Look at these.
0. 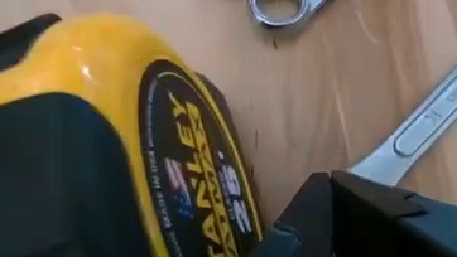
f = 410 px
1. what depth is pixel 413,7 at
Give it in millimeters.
approximately 128 millimeters
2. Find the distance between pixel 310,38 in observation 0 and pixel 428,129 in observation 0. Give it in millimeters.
approximately 48 millimeters
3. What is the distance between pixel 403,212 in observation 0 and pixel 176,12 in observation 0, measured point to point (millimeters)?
approximately 109 millimeters
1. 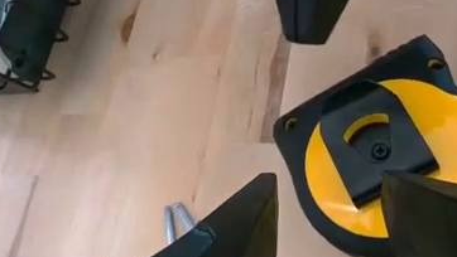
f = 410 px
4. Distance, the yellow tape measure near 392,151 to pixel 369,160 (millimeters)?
approximately 9 millimeters
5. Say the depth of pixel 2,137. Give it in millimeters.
approximately 343 millimeters
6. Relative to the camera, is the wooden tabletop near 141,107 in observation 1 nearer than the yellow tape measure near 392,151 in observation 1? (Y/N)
N
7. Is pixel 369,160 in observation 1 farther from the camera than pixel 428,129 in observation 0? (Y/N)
Y
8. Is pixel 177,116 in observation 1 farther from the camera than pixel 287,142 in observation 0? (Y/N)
Y
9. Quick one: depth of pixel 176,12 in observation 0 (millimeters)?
approximately 146 millimeters
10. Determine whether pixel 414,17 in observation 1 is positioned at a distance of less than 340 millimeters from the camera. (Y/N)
Y
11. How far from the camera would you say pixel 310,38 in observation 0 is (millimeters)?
approximately 133 millimeters
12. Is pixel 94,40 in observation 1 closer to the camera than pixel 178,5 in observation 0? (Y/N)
N
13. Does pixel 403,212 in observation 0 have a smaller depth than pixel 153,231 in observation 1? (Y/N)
Y
